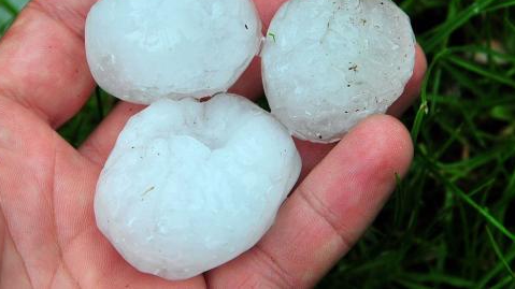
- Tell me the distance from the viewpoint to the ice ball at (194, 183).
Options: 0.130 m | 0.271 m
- 0.271 m
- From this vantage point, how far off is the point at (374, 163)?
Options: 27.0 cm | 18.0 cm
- 27.0 cm
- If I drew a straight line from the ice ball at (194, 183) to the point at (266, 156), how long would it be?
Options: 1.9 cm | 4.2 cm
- 1.9 cm
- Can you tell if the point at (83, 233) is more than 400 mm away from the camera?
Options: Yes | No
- No
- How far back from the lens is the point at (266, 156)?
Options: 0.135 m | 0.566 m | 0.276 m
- 0.276 m
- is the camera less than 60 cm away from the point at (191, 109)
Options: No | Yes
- Yes
